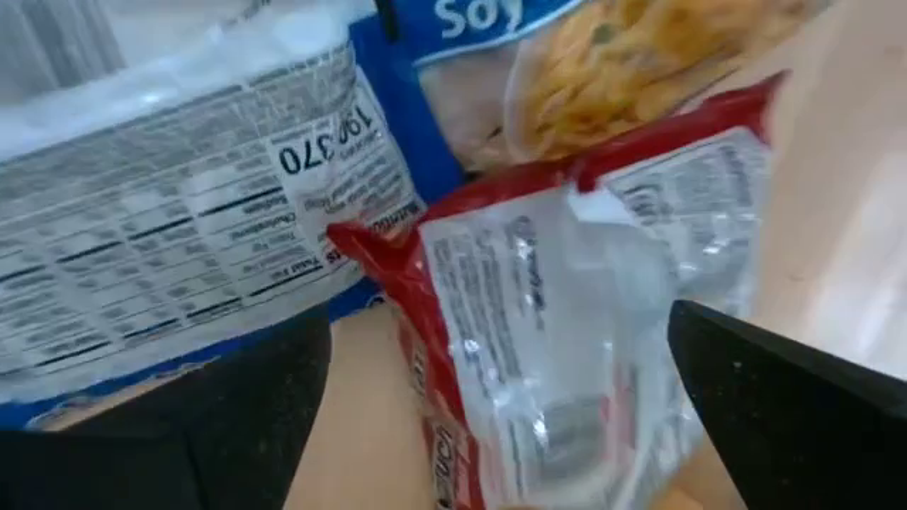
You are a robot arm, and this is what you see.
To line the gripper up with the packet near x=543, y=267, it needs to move 1 centimeter right.
